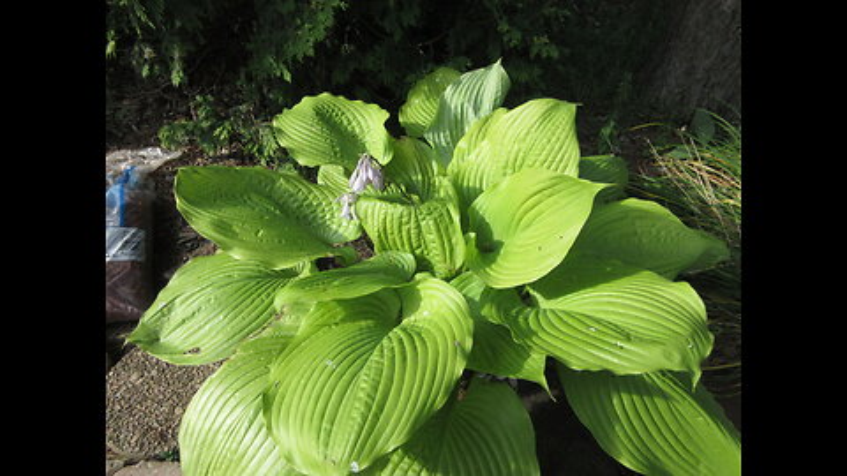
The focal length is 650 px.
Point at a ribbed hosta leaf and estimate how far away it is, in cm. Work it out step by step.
Pixel: (609, 318)
Endpoints: (494, 302), (712, 335)
Span in pixels = sqrt((712 - 494)^2 + (335 - 302)^2) = 220 px
True span: about 28.0 cm
Depth = focal length * true span / span in pixels = 650 * 28.0 / 220 = 82.7 cm
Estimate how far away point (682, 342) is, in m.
0.778
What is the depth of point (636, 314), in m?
0.824
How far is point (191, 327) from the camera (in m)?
0.935
